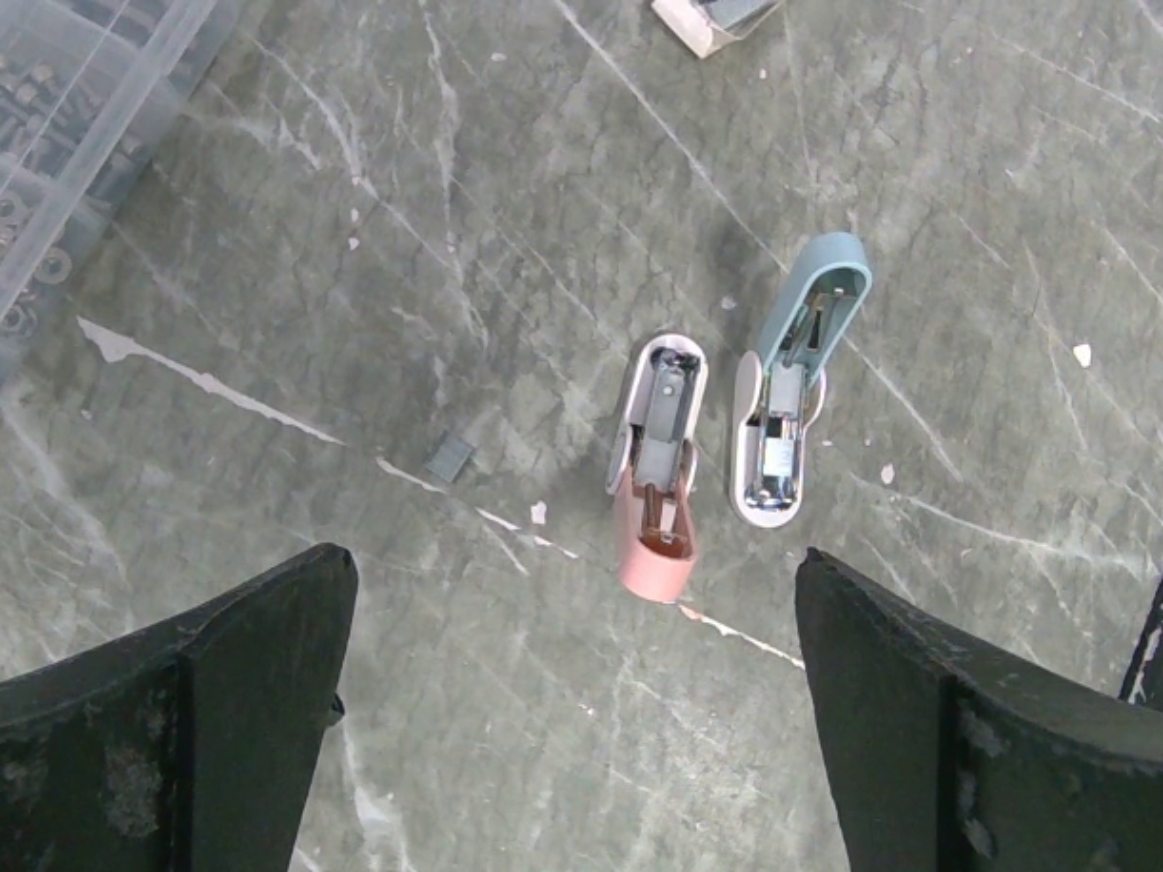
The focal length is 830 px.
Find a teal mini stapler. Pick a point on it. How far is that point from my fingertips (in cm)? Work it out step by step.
Where the fingertips would meet: at (571, 558), depth ~ 14.9 cm
Teal mini stapler: at (777, 404), depth ~ 30.9 cm
Forward = object depth - fingertip depth = 30.9 - 14.9 = 16.0 cm
Right of the fingertips ~ 7.1 cm
Down from the fingertips ~ -3.9 cm
Straight-line distance = sqrt(forward**2 + right**2 + down**2) = sqrt(16.0**2 + 7.1**2 + (-3.9)**2) = 17.9 cm
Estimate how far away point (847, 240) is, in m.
0.265
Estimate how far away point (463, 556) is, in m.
0.304
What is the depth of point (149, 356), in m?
0.291
